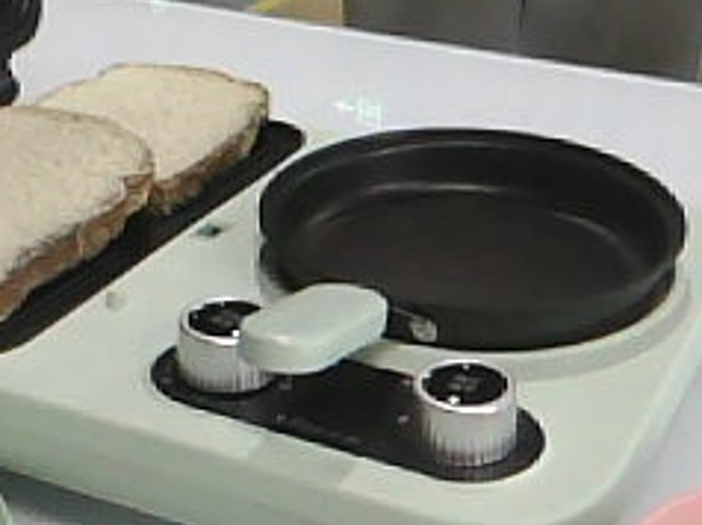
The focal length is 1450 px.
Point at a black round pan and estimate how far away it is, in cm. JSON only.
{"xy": [497, 237], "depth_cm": 58.8}
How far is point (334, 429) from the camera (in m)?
0.452
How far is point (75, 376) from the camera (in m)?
0.478
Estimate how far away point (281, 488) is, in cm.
43.5
